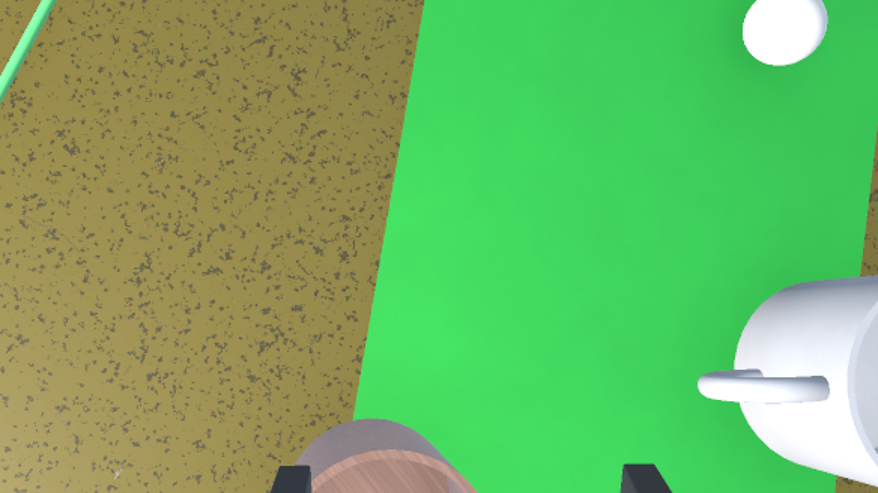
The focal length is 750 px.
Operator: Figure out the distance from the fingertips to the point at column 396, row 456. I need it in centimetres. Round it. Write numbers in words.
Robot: seven centimetres
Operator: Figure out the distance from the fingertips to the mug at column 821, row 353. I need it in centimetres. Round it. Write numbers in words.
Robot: nineteen centimetres
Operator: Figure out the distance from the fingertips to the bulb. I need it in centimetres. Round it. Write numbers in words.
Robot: twenty-seven centimetres
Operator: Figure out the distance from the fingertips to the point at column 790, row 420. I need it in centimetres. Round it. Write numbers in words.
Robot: twenty centimetres
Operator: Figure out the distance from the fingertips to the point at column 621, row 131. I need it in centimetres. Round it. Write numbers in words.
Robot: twenty-two centimetres
